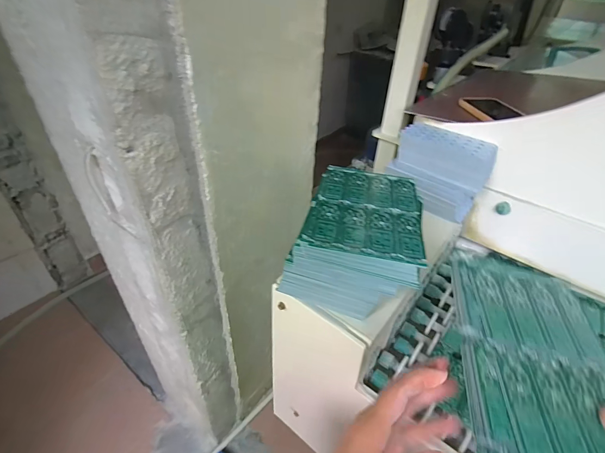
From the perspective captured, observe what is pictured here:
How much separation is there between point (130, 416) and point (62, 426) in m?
0.319

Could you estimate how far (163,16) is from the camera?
0.431 meters

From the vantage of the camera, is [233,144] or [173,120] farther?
[233,144]

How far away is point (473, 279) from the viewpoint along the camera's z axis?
31.0cm

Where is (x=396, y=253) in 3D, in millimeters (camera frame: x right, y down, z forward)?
(94, 28, 333)

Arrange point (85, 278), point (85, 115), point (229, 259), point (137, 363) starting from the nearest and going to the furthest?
point (85, 115) → point (229, 259) → point (137, 363) → point (85, 278)

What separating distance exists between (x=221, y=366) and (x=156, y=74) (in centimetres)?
84.8

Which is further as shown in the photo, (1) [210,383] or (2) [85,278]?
(2) [85,278]

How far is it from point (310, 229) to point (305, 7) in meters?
0.493

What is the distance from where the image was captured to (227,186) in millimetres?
651

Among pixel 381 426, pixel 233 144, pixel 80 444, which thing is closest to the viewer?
pixel 381 426

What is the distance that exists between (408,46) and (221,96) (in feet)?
1.224

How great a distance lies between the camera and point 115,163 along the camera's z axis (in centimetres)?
51.6

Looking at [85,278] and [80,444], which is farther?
[85,278]

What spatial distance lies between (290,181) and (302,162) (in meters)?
0.058

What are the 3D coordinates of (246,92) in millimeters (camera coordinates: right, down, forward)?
(-103, -246, 606)

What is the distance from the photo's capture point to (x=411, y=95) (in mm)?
692

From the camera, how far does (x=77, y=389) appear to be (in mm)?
1843

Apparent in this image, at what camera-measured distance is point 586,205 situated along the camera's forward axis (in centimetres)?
89.3

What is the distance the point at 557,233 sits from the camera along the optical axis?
92.5 centimetres

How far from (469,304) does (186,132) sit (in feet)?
1.546

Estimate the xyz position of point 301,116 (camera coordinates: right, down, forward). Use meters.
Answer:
(-0.002, -0.254, 0.763)

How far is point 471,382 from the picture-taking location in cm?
25.4
